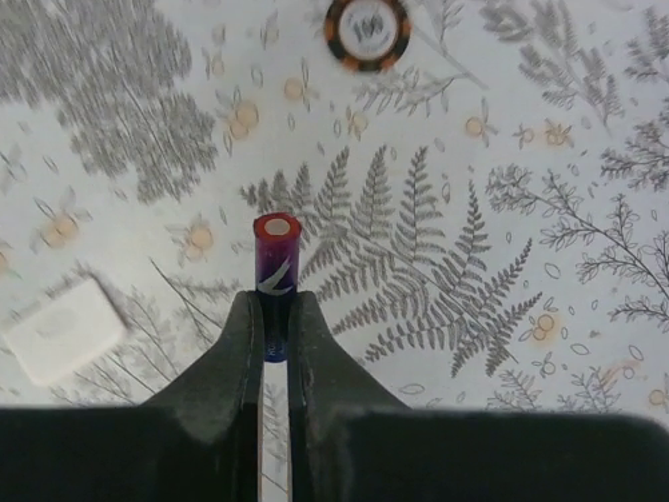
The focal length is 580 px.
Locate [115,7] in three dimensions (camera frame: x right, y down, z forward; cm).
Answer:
(-9.6, -10.6, 24.0)

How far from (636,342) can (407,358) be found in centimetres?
12.3

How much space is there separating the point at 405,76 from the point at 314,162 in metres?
0.06

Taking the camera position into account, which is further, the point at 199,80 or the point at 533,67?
the point at 533,67

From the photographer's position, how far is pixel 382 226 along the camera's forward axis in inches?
10.98

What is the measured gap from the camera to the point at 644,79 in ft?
0.97

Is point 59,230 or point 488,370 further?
point 488,370

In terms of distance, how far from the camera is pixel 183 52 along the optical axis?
24.8 cm

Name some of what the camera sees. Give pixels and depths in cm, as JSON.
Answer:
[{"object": "purple battery", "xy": [275, 265], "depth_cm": 12.7}]

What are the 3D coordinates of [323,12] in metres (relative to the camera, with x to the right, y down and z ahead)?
(-0.005, -0.108, 0.258)

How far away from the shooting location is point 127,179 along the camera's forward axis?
0.825 ft

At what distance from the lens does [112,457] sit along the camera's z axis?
3.1cm

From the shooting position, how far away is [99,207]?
251 mm

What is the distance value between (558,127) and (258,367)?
9.54 inches

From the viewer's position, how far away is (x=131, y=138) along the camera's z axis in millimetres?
249

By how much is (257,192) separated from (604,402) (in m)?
0.21

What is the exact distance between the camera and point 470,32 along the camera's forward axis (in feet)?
0.90

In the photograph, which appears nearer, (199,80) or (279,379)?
(279,379)
